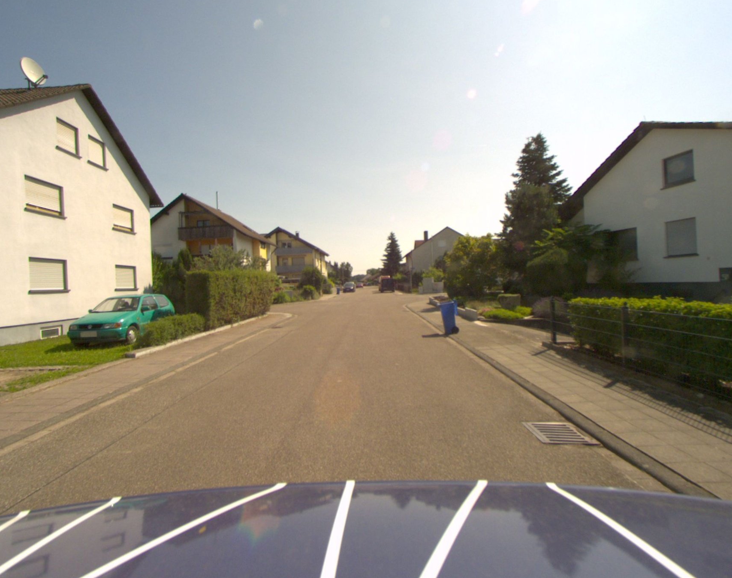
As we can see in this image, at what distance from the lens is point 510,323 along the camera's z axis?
13.4 m

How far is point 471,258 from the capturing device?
20.7 meters

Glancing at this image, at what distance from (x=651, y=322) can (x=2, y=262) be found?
16.8 metres

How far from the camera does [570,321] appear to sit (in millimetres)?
7758

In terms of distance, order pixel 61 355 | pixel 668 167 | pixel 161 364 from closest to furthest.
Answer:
pixel 161 364 → pixel 61 355 → pixel 668 167

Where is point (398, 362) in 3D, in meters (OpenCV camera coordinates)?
(0.62, 1.50, 8.06)

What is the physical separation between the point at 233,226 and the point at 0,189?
2573cm

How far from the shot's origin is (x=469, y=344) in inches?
387

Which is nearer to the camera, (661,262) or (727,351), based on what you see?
(727,351)

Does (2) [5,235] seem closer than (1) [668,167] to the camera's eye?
Yes

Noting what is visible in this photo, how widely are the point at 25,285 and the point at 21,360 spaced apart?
4796 mm

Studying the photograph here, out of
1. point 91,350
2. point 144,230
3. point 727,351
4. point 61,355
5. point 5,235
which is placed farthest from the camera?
point 144,230

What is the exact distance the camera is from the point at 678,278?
51.5ft

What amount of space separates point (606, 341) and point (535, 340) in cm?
309

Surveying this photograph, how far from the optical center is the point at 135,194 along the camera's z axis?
19466mm

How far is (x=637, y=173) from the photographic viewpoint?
17.3m

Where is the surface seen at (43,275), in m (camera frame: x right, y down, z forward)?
(-11.64, -0.47, 13.53)

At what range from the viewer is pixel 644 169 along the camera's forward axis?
1688cm

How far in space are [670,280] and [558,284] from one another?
4.30m

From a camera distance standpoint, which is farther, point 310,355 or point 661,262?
point 661,262

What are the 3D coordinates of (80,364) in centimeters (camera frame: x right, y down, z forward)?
(-647, 170, 857)

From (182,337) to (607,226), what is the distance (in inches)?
746

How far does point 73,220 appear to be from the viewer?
49.1 feet
